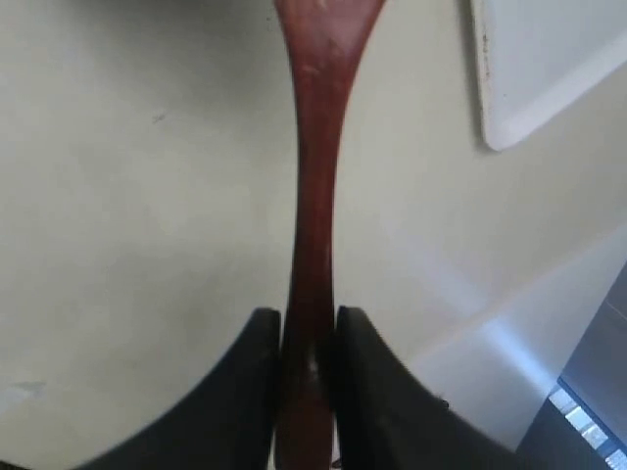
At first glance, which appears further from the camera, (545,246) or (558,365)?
(558,365)

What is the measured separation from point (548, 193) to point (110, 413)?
15.42 inches

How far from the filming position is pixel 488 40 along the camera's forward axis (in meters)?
0.252

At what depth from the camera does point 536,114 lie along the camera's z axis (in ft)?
1.078

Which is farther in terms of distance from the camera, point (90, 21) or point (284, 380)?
point (90, 21)

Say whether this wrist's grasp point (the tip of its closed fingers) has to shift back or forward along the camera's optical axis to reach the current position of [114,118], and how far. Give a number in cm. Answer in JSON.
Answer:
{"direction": "forward", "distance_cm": 6.9}

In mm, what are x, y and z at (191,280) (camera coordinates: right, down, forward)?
(-68, 37, 272)

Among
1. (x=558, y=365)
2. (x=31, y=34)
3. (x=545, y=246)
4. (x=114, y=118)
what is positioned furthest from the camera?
(x=558, y=365)

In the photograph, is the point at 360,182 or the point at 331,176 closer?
the point at 331,176

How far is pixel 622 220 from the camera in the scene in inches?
23.43

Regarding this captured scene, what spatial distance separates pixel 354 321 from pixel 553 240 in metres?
0.480

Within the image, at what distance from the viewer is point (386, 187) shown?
30.7 cm

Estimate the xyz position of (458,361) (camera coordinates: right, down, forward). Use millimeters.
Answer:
(191, 192, 632)

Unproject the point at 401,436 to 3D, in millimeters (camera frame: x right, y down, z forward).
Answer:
(12, 31, 67)

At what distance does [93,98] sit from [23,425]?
0.212 metres

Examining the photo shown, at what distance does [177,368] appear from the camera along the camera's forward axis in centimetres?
32.2

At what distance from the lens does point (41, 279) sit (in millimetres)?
221

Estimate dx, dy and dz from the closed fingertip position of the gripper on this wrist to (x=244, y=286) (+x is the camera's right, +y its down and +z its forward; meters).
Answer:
(-0.042, 0.013, 0.179)

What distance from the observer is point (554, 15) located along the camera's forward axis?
27.9cm

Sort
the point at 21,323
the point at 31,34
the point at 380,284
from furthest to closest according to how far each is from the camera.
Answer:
the point at 380,284, the point at 21,323, the point at 31,34

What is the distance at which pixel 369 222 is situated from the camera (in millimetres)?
323

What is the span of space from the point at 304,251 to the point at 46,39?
12.3 cm

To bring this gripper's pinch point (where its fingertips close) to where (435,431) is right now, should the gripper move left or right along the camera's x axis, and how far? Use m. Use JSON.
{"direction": "right", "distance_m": 0.018}

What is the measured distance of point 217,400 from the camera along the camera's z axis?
0.249 feet

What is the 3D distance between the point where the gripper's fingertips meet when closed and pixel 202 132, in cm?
12.5

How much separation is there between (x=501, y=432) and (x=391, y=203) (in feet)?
3.651
